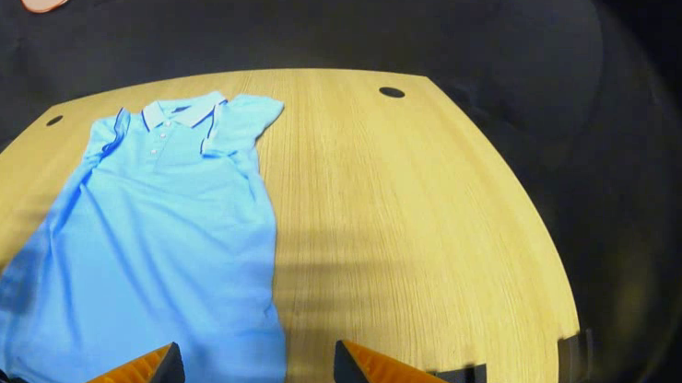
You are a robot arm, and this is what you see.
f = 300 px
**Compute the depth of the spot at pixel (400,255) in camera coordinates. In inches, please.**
About 10.9 in.

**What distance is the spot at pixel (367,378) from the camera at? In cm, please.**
About 10.0 cm.

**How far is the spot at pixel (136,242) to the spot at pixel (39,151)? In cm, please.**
About 45.6 cm.

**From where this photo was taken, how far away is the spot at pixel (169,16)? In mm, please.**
About 457 mm.

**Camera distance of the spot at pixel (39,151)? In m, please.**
About 0.365 m.

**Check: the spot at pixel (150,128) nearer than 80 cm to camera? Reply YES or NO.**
YES.

